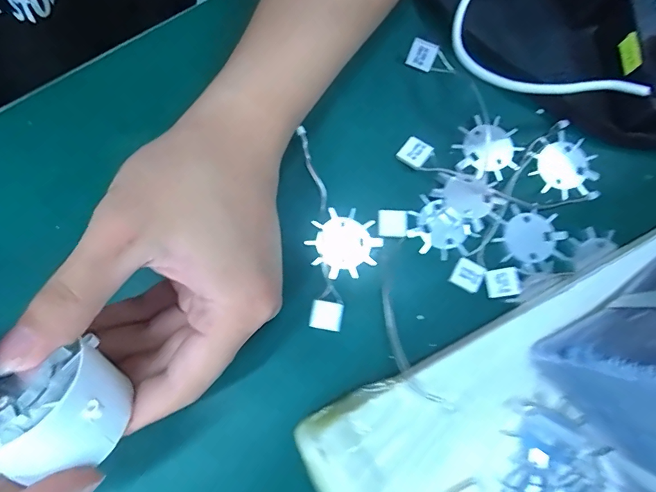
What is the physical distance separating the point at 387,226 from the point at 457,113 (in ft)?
0.280

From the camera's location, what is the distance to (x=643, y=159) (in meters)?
0.258

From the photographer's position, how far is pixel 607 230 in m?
0.247

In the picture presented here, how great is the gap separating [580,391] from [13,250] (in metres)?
0.332

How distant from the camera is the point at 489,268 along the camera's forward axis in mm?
241

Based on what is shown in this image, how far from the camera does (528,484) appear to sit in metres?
0.197

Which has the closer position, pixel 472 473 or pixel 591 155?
pixel 472 473

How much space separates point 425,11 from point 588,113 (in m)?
0.119

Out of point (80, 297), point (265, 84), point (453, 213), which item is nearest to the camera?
point (80, 297)

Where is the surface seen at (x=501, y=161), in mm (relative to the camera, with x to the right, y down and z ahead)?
(103, -50, 252)

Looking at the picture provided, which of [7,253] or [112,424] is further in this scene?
[7,253]

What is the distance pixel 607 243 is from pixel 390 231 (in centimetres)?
12.6

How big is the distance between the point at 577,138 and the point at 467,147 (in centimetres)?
6.9

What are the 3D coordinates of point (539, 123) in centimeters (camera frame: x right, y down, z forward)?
(13.1, -7.7, 26.3)

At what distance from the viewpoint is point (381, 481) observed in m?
0.202

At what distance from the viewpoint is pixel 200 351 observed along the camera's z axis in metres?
0.169

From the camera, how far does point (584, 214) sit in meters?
0.251

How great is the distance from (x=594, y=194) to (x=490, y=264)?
79mm

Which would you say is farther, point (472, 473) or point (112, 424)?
point (472, 473)

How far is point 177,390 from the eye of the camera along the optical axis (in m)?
0.170

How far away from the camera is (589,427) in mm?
202

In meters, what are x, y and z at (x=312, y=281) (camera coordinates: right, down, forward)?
(-0.009, 0.020, 0.238)

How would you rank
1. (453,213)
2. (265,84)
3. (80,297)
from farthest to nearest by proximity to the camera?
(453,213)
(265,84)
(80,297)
